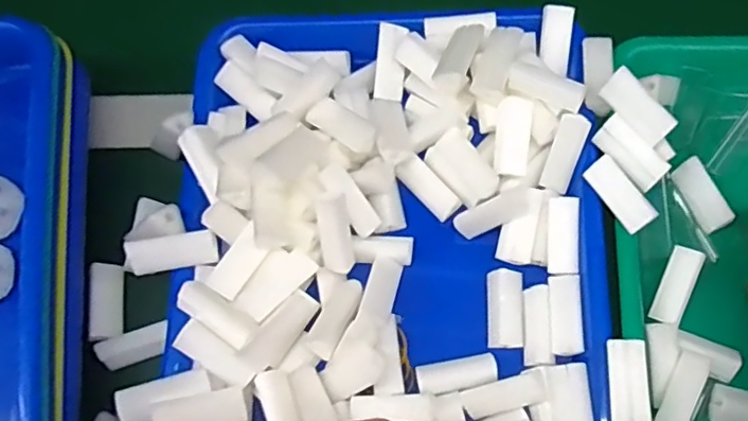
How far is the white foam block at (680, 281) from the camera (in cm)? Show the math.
Edges: (692, 248), (661, 323)
Actual span ≈ 4.7 cm
Span in the image = √((692 - 661)² + (323 - 248)²) = 81 px
Focal length ≈ 620 px
Distance from the camera = focal length × actual span / span in the image = 620 × 4.7 / 81 = 36.0 cm
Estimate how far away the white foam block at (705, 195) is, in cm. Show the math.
Edges: (680, 163), (722, 228)
Actual span ≈ 4.7 cm
Span in the image = √((722 - 680)² + (228 - 163)²) = 77 px
Distance from the camera = focal length × actual span / span in the image = 620 × 4.7 / 77 = 37.8 cm
